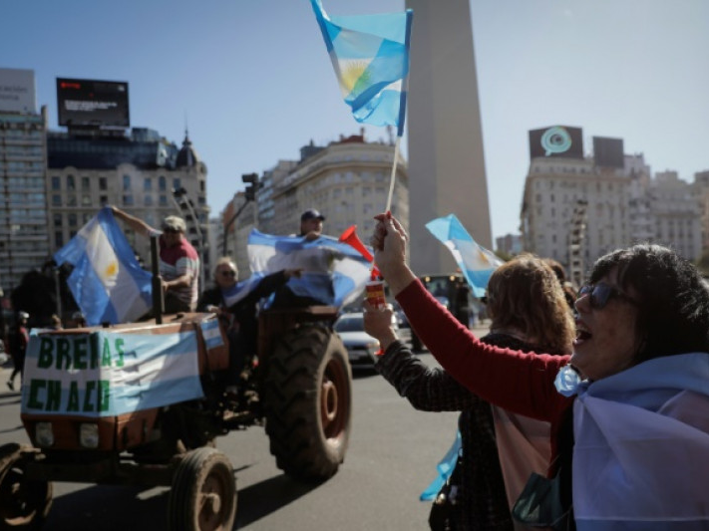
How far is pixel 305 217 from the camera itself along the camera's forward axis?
18.6 ft

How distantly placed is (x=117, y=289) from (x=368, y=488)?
249 centimetres

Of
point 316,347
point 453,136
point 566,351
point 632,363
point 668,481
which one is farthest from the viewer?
point 453,136

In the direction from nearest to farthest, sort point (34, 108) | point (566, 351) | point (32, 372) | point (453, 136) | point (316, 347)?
point (566, 351) < point (32, 372) < point (316, 347) < point (453, 136) < point (34, 108)

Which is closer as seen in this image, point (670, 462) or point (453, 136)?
point (670, 462)

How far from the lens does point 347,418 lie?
5.90 meters

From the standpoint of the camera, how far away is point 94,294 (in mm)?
4808

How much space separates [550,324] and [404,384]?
579mm

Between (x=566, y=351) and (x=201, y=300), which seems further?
(x=201, y=300)

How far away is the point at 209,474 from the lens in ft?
12.4

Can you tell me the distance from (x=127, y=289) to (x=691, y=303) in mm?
4270

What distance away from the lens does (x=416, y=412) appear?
27.1 ft

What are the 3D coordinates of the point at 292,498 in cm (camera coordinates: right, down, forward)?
(-47, 178, 490)

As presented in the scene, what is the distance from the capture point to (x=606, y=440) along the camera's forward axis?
125 centimetres

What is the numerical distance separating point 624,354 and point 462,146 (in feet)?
111

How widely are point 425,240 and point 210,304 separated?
1292 inches

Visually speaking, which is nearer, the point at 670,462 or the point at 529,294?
the point at 670,462

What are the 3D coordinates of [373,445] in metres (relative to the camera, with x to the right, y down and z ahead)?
(0.20, 1.85, 6.57)

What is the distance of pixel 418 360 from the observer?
2.16m

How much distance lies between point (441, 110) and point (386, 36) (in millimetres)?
31582

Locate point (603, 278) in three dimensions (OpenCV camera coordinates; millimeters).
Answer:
(581, 30, 1474)

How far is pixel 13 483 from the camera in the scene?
413 centimetres

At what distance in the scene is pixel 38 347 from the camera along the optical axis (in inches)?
153
